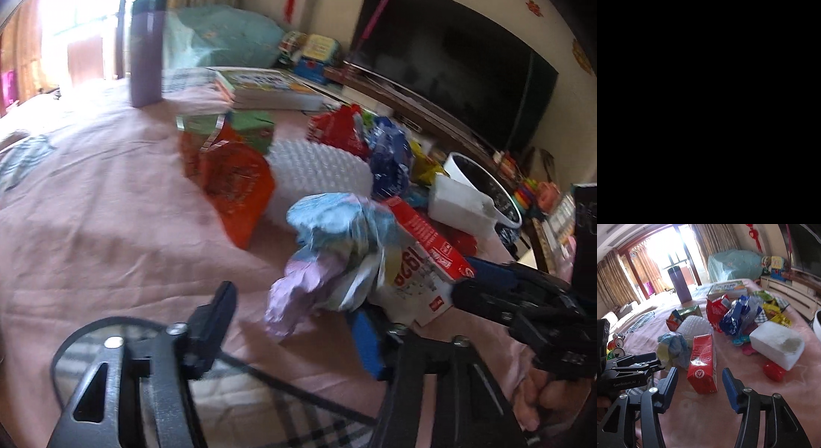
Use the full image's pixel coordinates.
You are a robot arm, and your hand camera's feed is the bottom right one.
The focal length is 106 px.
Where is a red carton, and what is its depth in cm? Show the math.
Location: (703, 361)
Edges: (689, 365), (713, 363)
Span in the image = √((713 − 689)² + (365 − 363)²) = 24 px
Actual span ≈ 3.0 cm
Depth = focal length × actual span / span in the image = 106 × 3.0 / 24 = 13.2 cm
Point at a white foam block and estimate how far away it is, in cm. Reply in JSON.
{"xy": [778, 344], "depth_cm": 10.2}
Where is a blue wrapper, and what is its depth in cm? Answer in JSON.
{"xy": [732, 322], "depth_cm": 18.0}
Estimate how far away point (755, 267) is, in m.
1.123
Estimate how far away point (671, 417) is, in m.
0.126
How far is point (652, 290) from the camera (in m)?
3.192
